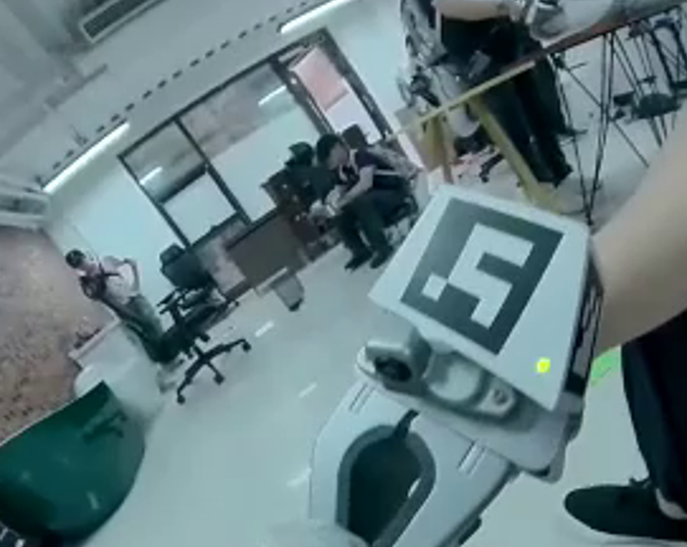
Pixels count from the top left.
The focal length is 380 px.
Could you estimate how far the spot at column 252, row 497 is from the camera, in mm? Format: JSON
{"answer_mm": 1092}
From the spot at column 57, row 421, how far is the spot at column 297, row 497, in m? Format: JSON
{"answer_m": 1.256}
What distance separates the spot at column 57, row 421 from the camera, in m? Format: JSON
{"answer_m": 1.362}
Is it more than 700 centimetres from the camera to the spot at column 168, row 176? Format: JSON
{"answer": false}
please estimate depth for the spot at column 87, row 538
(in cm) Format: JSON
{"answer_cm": 130.9}
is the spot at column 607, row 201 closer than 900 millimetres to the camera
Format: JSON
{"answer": false}
